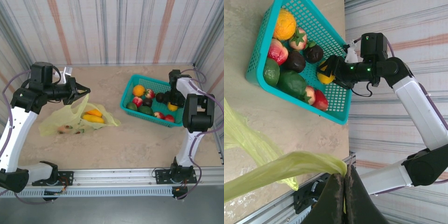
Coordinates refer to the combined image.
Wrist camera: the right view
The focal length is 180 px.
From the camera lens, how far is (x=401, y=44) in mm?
747

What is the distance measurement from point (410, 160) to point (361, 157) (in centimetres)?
47.7

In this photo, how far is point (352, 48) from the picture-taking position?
0.569 m

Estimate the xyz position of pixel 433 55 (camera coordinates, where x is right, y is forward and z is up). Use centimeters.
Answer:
(37.5, 69.0, 21.9)

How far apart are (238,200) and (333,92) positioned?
41.7cm

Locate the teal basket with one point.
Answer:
(258,60)

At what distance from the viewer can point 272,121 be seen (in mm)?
488

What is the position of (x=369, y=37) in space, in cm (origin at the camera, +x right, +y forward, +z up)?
(9.0, 47.9, 19.6)

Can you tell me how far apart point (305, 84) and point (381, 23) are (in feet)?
1.643

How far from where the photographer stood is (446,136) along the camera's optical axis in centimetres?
38.7

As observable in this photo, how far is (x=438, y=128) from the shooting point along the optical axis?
15.53 inches

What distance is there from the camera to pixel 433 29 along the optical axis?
0.681 m

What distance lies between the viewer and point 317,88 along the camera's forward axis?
638mm

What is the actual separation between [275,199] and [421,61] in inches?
27.58

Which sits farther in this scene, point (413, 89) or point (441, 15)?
point (441, 15)

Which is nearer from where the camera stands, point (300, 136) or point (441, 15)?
point (300, 136)

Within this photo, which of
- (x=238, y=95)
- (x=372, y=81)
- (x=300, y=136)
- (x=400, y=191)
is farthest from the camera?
(x=400, y=191)

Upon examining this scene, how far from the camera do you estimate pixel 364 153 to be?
2.874 ft
